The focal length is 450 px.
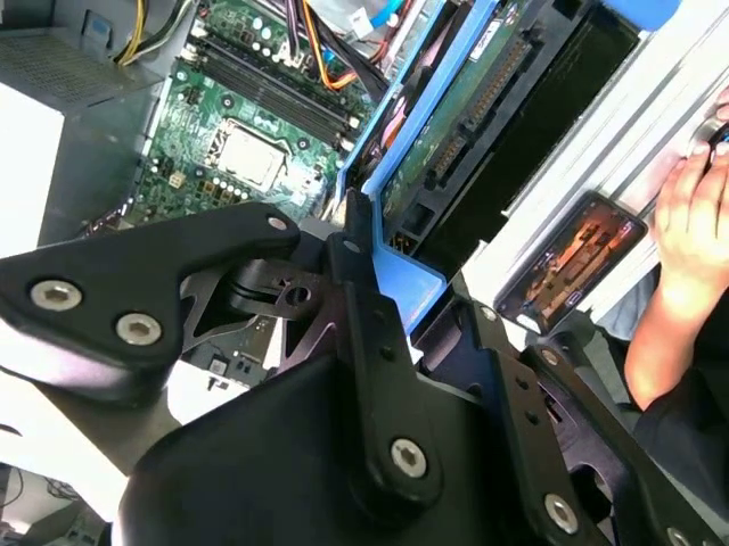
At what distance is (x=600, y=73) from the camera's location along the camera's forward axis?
107 millimetres

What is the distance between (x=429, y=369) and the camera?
0.423 ft

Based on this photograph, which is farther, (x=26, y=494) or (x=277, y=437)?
(x=26, y=494)

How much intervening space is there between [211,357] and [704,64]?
1.618 ft

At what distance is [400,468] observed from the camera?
62mm

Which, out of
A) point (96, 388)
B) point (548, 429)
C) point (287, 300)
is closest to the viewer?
point (96, 388)

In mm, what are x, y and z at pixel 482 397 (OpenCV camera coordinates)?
(25, 27, 95)

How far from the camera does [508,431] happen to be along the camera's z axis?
0.080m

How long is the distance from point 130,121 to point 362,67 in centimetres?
20.1

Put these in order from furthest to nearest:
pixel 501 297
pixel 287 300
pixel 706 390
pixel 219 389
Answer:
pixel 706 390 → pixel 501 297 → pixel 219 389 → pixel 287 300

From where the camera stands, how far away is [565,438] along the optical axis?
10.4 cm

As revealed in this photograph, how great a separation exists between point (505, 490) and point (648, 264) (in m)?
0.505

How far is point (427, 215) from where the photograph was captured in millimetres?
130

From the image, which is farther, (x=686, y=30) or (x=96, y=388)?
(x=686, y=30)

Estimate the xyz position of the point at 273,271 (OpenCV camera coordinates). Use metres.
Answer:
(-0.021, 0.000, 0.104)

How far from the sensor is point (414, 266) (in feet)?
0.423

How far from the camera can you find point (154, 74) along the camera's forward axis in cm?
39.5

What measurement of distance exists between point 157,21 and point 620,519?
44.5 cm

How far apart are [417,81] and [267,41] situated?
0.807 feet

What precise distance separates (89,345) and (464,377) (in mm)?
79

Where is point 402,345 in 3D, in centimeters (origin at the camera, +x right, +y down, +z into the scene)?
(0.8, 1.4, 8.6)

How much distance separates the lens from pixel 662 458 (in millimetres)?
582

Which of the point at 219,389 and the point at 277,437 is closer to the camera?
the point at 277,437
